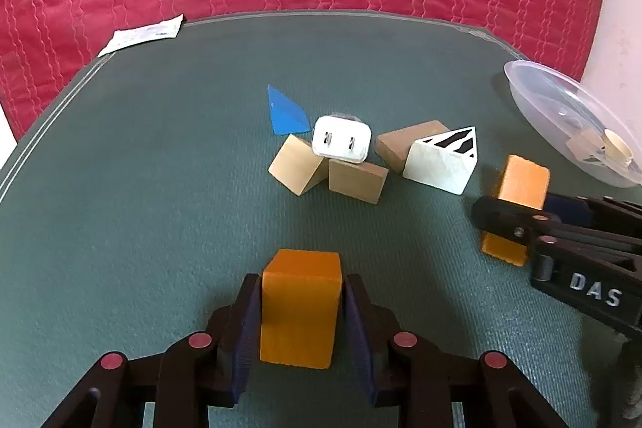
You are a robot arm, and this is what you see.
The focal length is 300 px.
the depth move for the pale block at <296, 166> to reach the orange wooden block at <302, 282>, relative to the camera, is closer
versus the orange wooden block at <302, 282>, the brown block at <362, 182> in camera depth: farther
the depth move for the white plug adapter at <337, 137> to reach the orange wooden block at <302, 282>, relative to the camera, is closer
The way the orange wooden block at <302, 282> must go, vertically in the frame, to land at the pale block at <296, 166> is up.
